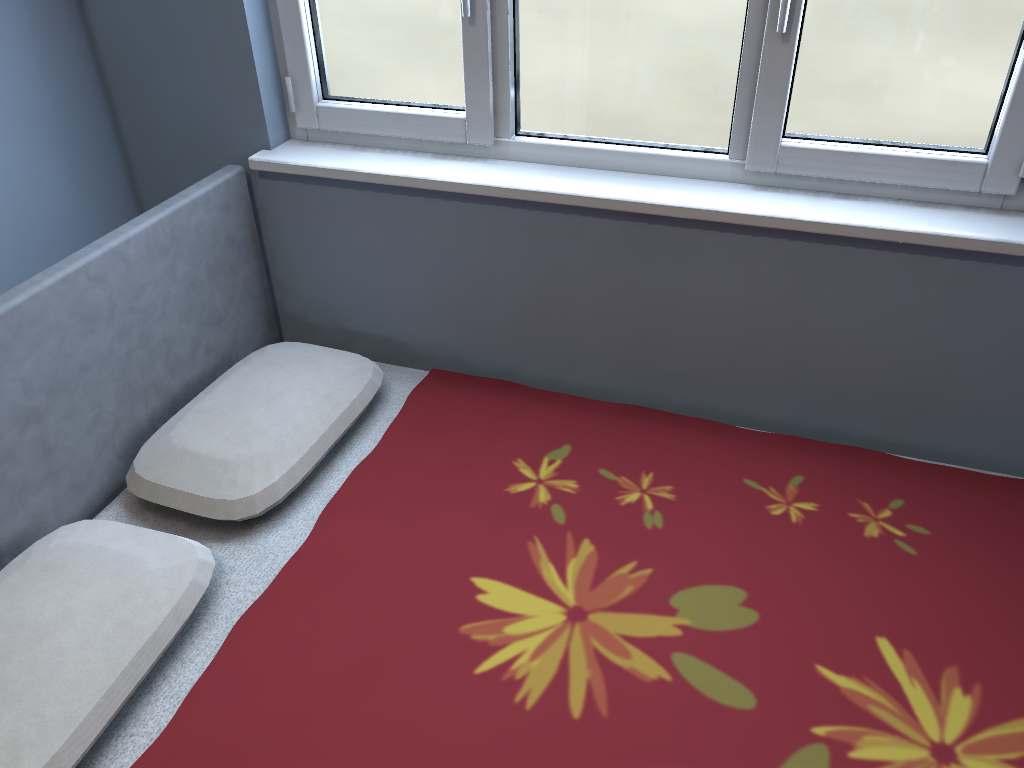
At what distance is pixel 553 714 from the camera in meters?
1.298

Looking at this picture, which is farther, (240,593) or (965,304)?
(965,304)

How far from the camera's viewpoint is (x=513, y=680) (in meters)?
1.350

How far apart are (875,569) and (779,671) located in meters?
0.320

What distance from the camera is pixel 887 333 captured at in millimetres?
1742

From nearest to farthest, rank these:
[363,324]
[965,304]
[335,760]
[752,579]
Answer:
1. [335,760]
2. [752,579]
3. [965,304]
4. [363,324]

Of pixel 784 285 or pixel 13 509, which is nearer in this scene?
pixel 13 509

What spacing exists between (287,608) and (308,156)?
3.447 ft

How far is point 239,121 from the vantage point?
197.7cm

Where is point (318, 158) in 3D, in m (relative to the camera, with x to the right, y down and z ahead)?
(-0.452, -0.527, 1.939)

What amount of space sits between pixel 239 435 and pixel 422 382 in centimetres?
49.2

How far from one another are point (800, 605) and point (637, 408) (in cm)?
62.9

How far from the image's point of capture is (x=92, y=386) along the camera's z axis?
1659 mm

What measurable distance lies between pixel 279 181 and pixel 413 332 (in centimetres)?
49.5

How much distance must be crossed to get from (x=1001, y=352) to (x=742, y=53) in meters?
0.799

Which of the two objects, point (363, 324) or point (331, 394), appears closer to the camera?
point (331, 394)

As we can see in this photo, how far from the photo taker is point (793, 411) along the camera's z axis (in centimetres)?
191.8

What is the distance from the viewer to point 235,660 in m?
1.391

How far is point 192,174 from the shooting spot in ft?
6.920

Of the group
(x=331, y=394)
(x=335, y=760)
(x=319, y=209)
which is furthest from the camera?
(x=319, y=209)

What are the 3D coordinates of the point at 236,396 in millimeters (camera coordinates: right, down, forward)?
(-610, 28, 1838)

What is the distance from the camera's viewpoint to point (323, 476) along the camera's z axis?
178.3 cm

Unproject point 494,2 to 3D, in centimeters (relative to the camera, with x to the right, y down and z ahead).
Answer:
(-3.6, -78.9, 171.7)
